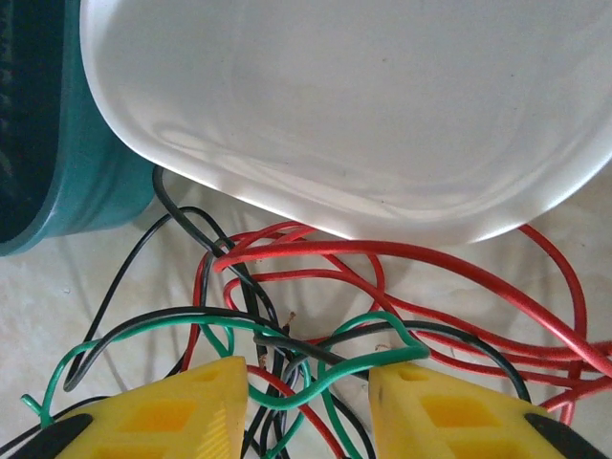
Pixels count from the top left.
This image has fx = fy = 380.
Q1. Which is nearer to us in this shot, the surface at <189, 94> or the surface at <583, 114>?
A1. surface at <583, 114>

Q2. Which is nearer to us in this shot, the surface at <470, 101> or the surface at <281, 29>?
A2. surface at <470, 101>

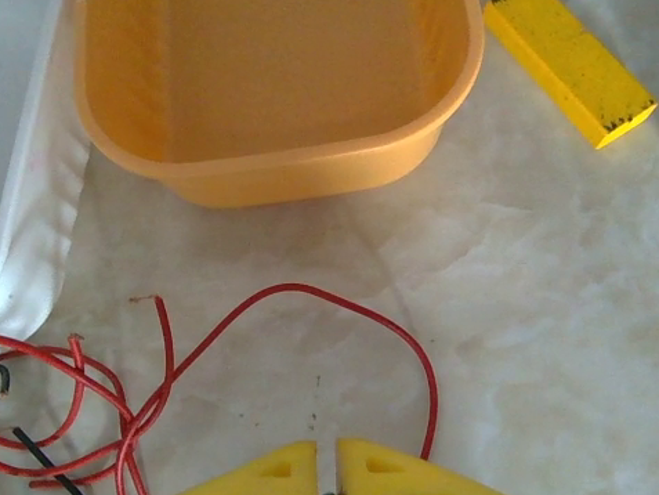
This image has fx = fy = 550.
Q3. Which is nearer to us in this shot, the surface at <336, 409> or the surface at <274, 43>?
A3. surface at <336, 409>

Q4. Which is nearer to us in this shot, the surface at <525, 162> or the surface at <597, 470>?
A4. surface at <597, 470>

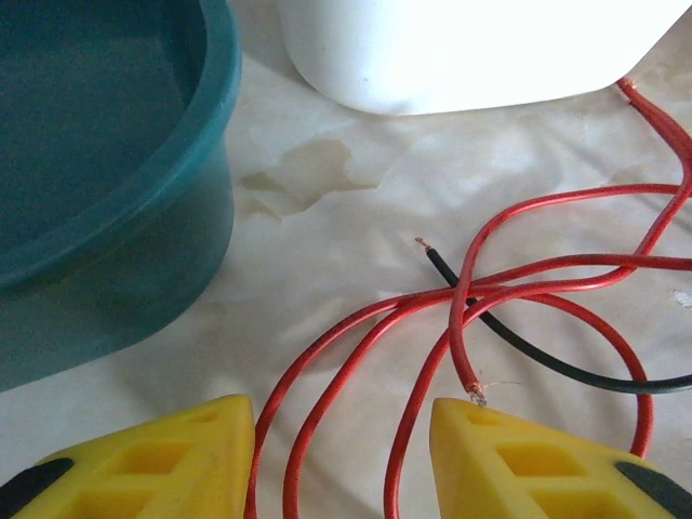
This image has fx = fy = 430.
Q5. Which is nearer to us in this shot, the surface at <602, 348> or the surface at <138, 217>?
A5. surface at <138, 217>

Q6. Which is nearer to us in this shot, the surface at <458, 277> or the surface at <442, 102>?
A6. surface at <458, 277>

